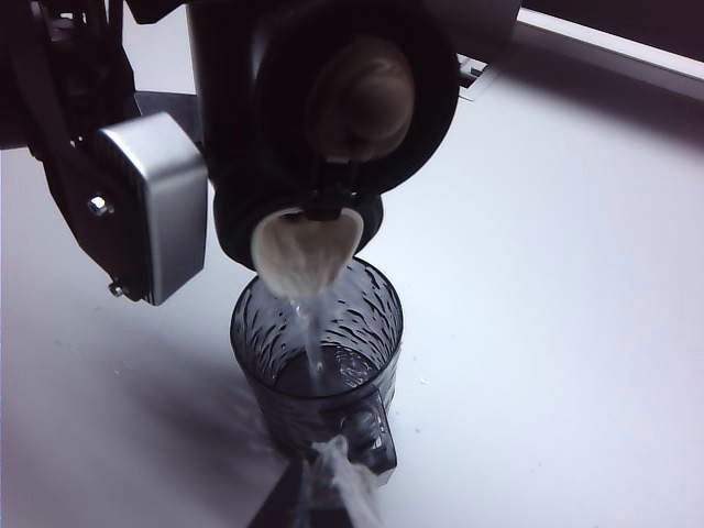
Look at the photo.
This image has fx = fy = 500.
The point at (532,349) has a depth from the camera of 319 mm.
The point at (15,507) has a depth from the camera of 265 mm.
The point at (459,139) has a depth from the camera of 445 mm.
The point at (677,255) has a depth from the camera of 364 mm.
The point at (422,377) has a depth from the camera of 308 mm.
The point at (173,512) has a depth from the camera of 264 mm.
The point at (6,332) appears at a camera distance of 329 mm.
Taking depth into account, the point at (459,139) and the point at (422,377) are 232 mm apart.
